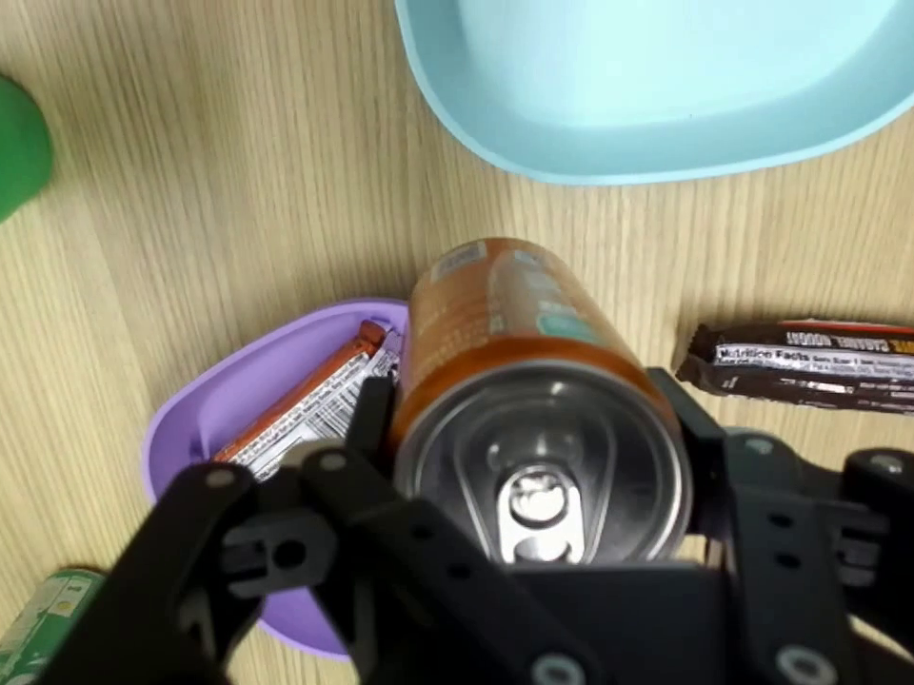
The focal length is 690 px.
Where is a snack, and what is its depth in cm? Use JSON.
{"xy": [832, 364], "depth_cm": 27.1}
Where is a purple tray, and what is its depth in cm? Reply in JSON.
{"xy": [214, 407], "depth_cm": 33.8}
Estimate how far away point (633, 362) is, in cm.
13.4
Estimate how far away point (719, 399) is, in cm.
31.1
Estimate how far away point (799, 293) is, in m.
0.286
